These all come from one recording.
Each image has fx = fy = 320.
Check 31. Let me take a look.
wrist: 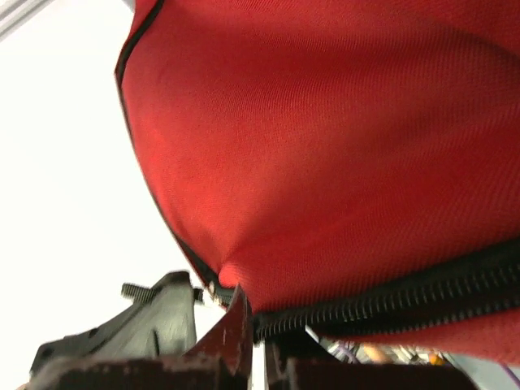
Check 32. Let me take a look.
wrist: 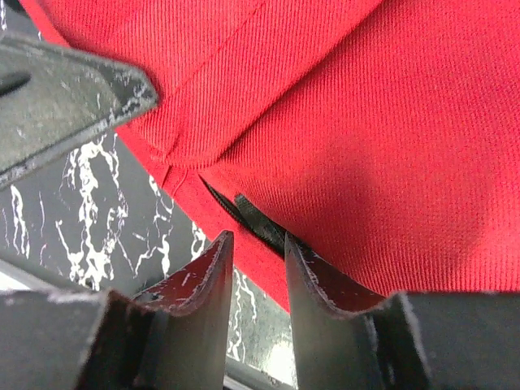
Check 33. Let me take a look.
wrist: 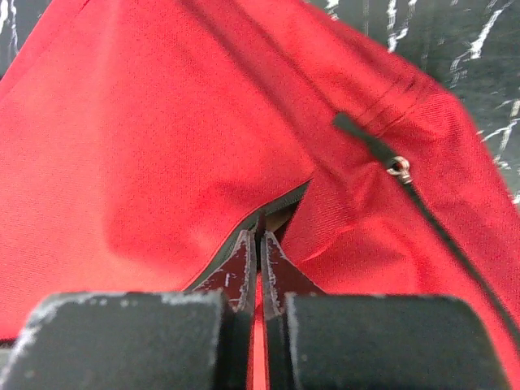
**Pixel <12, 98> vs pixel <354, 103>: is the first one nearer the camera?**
no

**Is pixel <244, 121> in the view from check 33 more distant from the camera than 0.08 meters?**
yes

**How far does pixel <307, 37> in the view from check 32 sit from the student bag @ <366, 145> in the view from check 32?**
0.050 meters

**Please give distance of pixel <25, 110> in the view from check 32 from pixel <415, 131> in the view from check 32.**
0.134 meters

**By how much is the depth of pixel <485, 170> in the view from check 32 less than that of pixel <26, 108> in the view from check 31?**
0.516 meters

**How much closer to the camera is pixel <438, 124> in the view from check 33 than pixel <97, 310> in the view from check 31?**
0.521 meters

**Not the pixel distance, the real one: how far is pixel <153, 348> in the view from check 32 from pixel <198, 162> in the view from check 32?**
0.086 meters

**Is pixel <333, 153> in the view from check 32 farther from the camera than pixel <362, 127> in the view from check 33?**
no

